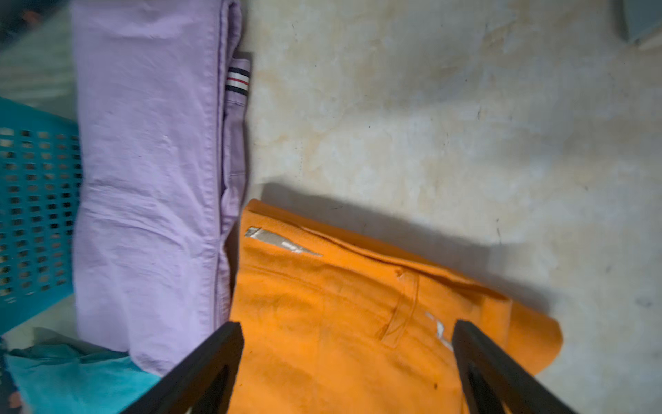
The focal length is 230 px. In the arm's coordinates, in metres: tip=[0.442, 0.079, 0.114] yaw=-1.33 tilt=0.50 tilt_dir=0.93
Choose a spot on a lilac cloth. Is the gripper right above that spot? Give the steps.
Lilac cloth: pixel (162, 119)
Where the gripper would land: (376, 271)
Gap right in the picture ~ -0.206 m
Gap up in the picture ~ 0.114 m
Picture right, in the arm's axes = (cos(yaw), sin(yaw)) = (cos(-1.33), sin(-1.33)) = (0.238, -0.971)
Picture up, in the arm's axes = (-sin(yaw), cos(yaw)) = (0.971, 0.238)
Move = gap right * picture right + gap up * picture up = -0.206 * (0.238, -0.971) + 0.114 * (0.971, 0.238) = (0.062, 0.227) m
Goal = tip + move = (0.442, 0.079) + (0.062, 0.227) = (0.504, 0.306) m
Length of the move = sqrt(0.062**2 + 0.227**2) = 0.235 m
Lined up (within 0.02 m)? 0.235 >= 0.02, so no
